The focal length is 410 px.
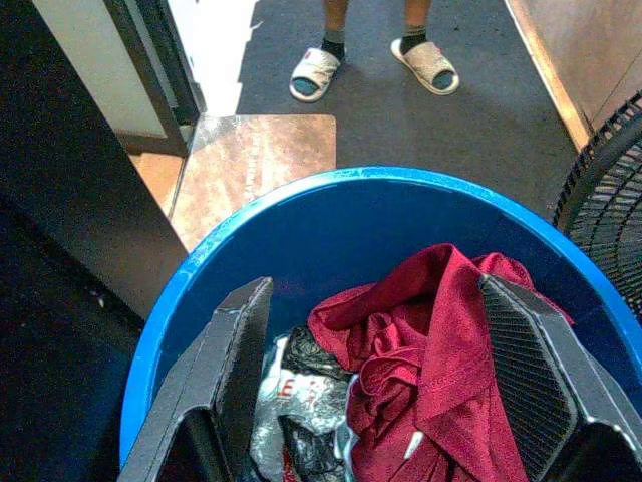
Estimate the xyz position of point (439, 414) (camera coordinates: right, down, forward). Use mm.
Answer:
(75, 110, 267)

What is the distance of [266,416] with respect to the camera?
43.1cm

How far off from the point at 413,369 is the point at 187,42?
41.52 inches

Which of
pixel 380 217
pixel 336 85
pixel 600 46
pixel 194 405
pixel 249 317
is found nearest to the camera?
pixel 194 405

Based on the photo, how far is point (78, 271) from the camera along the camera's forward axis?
0.23m

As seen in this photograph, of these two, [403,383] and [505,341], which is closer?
[505,341]

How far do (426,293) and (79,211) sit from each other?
256 millimetres

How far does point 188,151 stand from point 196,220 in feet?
0.76

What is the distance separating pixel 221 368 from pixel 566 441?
6.1cm

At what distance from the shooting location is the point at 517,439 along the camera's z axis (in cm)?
8.8

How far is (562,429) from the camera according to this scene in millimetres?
70

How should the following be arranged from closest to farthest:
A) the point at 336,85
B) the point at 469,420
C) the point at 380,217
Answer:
the point at 469,420, the point at 380,217, the point at 336,85

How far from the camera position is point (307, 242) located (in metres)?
0.35

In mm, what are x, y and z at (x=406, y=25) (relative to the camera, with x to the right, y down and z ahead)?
(241, -634, 1192)

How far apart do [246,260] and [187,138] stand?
91.6cm

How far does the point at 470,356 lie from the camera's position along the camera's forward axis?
0.28 m

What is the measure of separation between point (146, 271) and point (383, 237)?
19.6 centimetres

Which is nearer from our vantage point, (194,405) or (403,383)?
(194,405)

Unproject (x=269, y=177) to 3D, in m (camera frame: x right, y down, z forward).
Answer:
(-0.137, -0.167, 1.040)

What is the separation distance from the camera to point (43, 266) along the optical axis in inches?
8.08

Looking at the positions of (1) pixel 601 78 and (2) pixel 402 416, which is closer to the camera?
(2) pixel 402 416

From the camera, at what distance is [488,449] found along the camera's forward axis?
26.3cm

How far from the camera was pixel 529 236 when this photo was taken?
0.29 m
